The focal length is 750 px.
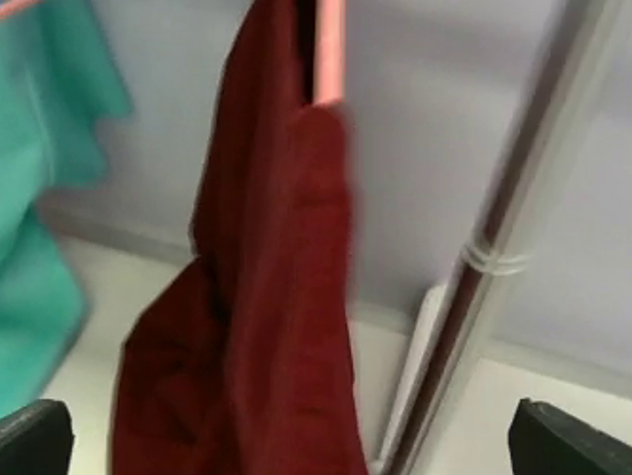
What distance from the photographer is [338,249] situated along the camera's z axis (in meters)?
0.20

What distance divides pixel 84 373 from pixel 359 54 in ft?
0.93

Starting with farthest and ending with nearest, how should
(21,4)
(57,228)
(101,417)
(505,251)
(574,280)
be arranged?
1. (57,228)
2. (574,280)
3. (101,417)
4. (21,4)
5. (505,251)

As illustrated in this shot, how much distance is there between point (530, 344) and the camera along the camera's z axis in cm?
60.0

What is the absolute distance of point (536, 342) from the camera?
599 mm

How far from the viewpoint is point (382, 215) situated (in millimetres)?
548

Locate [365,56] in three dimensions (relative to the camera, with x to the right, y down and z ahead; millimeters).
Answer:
(29, -108, 463)

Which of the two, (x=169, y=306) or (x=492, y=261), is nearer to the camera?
(x=492, y=261)

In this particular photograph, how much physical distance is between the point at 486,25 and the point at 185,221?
11.14 inches

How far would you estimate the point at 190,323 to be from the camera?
504mm

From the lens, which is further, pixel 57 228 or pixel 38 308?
pixel 57 228

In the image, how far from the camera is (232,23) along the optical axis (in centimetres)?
46.9

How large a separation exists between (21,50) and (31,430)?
1.149 feet

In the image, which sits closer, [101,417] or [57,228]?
[101,417]

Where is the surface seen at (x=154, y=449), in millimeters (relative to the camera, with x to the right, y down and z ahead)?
(-102, 133, 457)

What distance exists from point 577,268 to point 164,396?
30.2 centimetres

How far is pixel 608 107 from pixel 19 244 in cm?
38.9

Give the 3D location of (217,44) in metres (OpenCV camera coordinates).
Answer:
(-0.063, -0.120, 0.483)

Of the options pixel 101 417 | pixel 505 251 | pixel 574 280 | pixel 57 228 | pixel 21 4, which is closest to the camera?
pixel 505 251

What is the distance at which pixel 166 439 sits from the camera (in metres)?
0.46

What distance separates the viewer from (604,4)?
0.21m

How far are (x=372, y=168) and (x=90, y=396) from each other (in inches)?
9.87

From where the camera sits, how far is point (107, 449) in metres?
0.48
